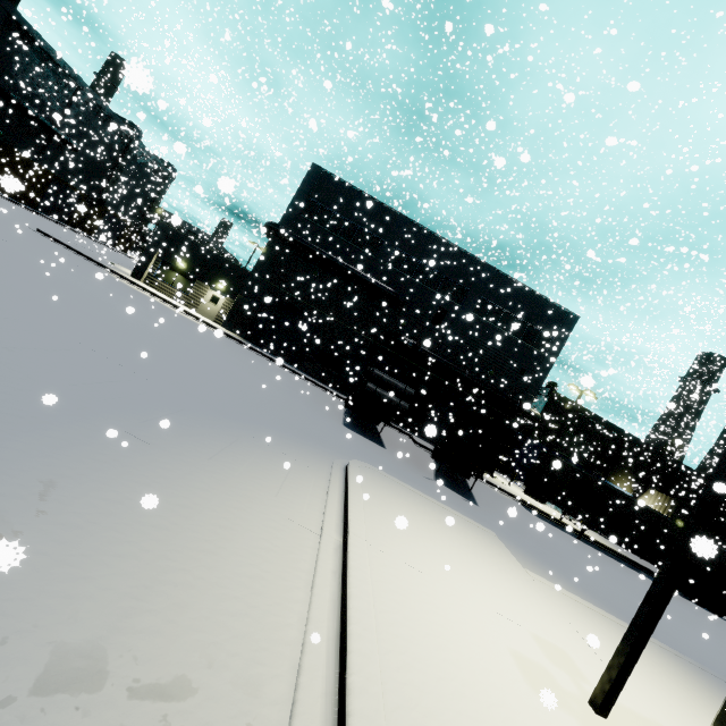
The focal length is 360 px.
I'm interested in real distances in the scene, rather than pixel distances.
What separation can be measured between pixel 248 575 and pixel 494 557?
7.15m

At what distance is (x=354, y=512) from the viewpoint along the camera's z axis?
279 inches

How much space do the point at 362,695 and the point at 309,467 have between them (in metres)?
6.07

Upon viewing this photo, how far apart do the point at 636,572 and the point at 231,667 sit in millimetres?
29321

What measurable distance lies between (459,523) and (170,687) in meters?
9.20

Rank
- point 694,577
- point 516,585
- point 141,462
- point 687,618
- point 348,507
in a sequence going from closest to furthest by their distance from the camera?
1. point 141,462
2. point 348,507
3. point 516,585
4. point 687,618
5. point 694,577

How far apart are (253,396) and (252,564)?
9.16 metres

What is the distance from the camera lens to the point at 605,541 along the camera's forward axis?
28.1m

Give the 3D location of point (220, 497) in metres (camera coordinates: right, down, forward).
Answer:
(-2.21, 2.09, 5.64)

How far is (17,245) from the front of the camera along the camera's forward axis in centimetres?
1695

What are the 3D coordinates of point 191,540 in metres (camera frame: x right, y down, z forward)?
(-2.07, 2.14, 4.37)

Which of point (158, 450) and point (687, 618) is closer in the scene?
point (158, 450)

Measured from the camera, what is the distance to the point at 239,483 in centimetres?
637

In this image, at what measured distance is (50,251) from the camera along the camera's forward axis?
20703mm

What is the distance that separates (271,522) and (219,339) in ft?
63.4

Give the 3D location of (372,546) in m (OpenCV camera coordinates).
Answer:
(0.16, 3.12, 6.19)

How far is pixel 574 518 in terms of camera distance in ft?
112

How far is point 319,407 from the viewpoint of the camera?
18516mm

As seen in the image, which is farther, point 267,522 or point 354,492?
point 354,492

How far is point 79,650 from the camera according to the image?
2.66 meters

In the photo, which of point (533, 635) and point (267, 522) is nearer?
point (267, 522)

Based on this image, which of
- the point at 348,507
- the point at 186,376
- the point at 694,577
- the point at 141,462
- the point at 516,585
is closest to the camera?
the point at 141,462

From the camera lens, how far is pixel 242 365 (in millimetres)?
18219
